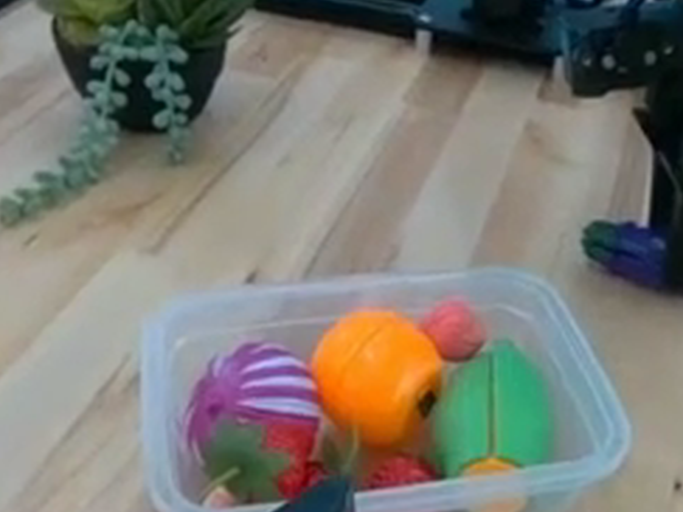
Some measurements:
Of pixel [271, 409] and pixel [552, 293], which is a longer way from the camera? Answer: pixel [552, 293]
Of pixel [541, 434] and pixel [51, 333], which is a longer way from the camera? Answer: pixel [51, 333]
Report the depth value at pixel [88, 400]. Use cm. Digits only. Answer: 40.6
